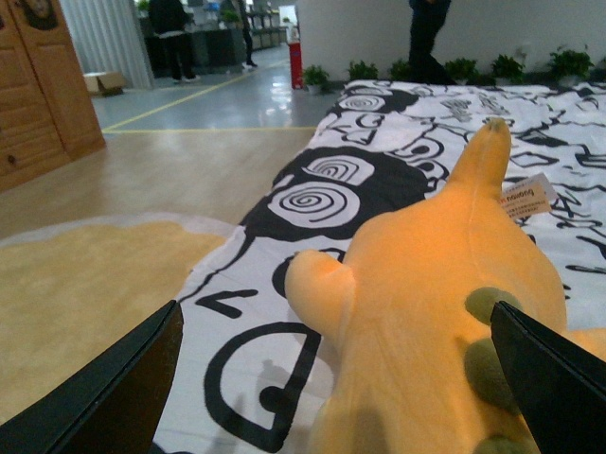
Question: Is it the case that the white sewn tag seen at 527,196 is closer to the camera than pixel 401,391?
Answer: No.

